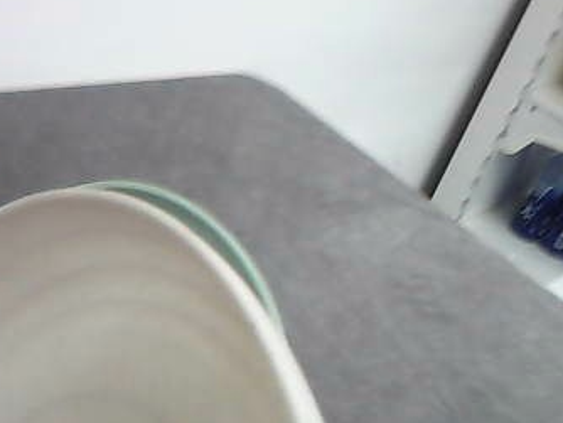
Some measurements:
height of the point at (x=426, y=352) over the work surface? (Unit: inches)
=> about 0.0 inches
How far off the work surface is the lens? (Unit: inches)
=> about 14.6 inches
